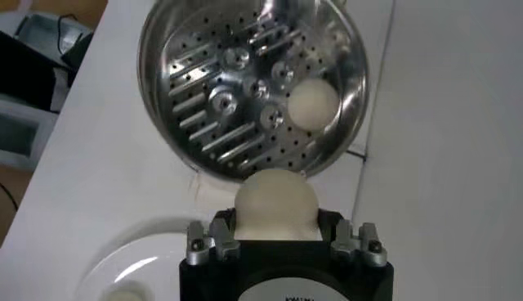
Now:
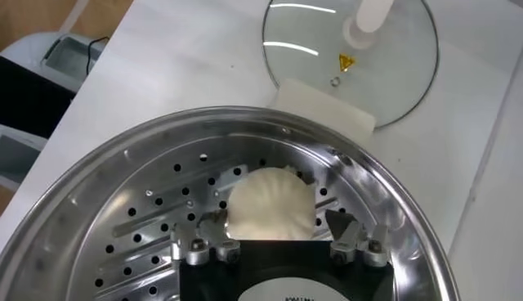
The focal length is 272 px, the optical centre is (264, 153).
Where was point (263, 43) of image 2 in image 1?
out of view
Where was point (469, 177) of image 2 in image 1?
[381, 51]
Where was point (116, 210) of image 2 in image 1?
[174, 44]
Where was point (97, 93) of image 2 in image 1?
[117, 15]
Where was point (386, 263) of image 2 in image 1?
on the gripper
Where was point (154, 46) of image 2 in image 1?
out of view
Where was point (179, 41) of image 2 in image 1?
out of view
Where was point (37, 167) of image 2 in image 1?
[81, 71]
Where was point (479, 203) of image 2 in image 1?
[389, 65]
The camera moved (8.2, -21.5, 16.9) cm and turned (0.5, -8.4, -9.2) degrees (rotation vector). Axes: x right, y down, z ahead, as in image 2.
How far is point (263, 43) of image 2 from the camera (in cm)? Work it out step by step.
Match in image 1: out of view, so can't triangulate
Depth: about 41.9 cm
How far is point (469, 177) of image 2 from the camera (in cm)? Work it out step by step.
Match in image 1: (381, 51)
Lens distortion: small
With the camera's turn undone = (381, 51) rotated by (-0.5, 8.4, 9.2) degrees = (448, 70)
Disparity in y = 70 - 177 = -107 px
Pixels from centre = 70 - 153 = -83 px
Depth = (focal length * move down - pixels from centre * move ahead) / disparity = (272 * (-21.5) - (-83) * 16.9) / (-107) = (-5848 - (-1402.7)) / (-107) = -4445.3 / (-107) = 41.5 cm
